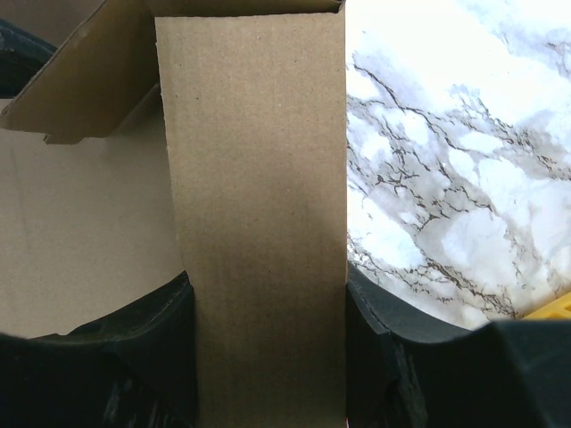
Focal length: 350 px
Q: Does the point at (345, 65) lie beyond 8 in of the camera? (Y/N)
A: N.
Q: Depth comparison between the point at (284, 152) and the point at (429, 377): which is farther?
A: point at (284, 152)
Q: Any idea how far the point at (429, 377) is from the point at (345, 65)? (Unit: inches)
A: 3.1
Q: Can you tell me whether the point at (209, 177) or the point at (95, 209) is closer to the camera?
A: point at (209, 177)
